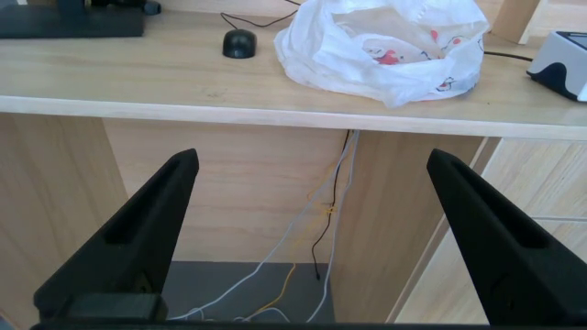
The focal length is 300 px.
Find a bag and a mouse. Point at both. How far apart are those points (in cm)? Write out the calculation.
Bag: pixel (390, 50), depth ~ 43.0 cm
Mouse: pixel (239, 47), depth ~ 43.9 cm
Gap in the image plane ~ 22.0 cm
Depth gap = 43.9 - 43.0 = 0.9 cm
Total distance = sqrt(gap in the image plane**2 + depth gap**2) = sqrt(22.0**2 + 0.9**2) = 22.0 cm
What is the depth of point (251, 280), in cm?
112.7
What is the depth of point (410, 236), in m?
0.530
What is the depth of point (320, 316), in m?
1.071
